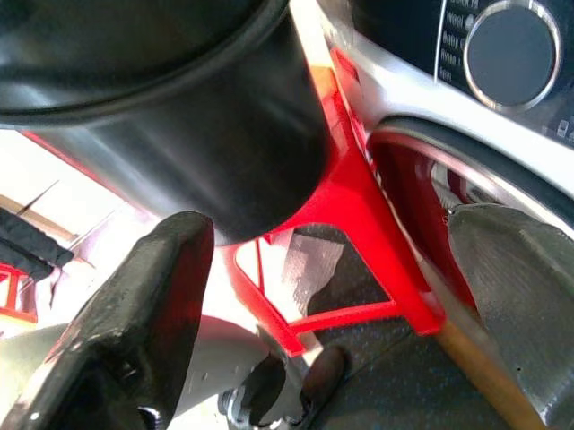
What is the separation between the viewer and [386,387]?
671 millimetres

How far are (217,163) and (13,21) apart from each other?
141 millimetres

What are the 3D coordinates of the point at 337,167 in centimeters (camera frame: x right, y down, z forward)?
(5.5, -4.6, 39.7)

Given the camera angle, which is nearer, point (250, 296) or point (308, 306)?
point (250, 296)

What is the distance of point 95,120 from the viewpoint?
214 millimetres

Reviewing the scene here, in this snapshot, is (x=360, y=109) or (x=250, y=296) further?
(x=250, y=296)

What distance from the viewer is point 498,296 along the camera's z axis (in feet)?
0.261

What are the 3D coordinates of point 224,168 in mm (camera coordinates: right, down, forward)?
(-49, -33, 286)

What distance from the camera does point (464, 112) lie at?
0.253 metres

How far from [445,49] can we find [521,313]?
203 mm

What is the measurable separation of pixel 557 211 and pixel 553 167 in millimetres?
29

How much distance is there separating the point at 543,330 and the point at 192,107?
21.3 cm

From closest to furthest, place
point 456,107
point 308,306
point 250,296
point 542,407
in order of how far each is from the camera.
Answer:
point 542,407 → point 456,107 → point 250,296 → point 308,306

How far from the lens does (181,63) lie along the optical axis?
0.211 meters

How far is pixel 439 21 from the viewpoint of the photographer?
220 mm

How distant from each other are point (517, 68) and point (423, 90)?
104 millimetres

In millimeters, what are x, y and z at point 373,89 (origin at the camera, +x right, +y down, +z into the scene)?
(88, -124, 369)

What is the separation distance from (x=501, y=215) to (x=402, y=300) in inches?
21.14

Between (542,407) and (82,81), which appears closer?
(542,407)

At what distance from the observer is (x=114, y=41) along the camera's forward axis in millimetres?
192

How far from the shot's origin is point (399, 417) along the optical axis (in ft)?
2.082

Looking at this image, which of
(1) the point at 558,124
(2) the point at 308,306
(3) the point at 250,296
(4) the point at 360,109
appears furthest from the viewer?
(2) the point at 308,306

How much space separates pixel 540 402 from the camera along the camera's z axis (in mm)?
68
